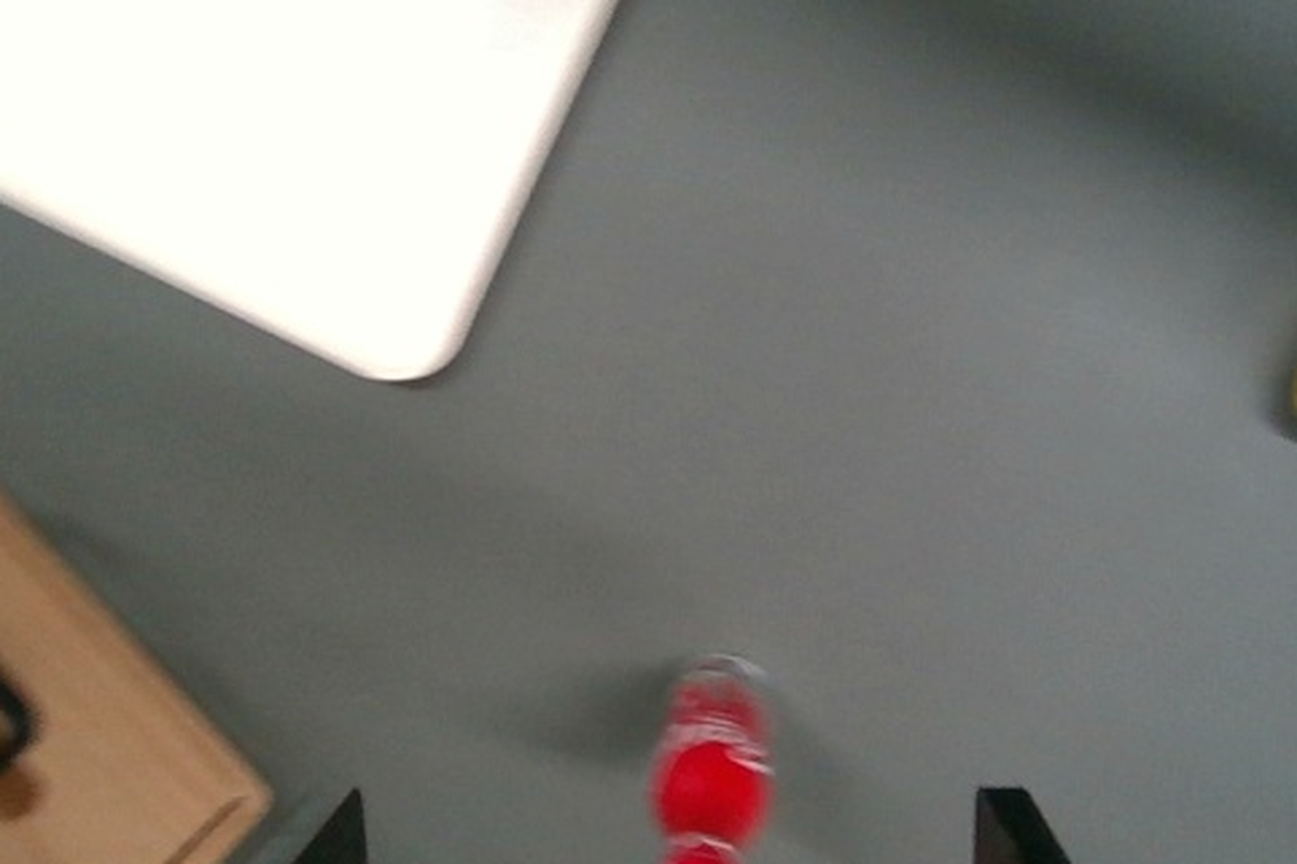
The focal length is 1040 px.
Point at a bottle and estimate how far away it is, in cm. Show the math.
Pixel: (714, 754)
Endpoints: (652, 791), (770, 791)
Apparent size = 770 - 652 = 118 px
Physical size: about 5.3 cm
Distance = focal length * physical size / apparent size = 1040 * 5.3 / 118 = 46.7 cm
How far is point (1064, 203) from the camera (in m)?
0.53
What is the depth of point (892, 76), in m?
0.52
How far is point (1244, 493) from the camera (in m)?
0.55
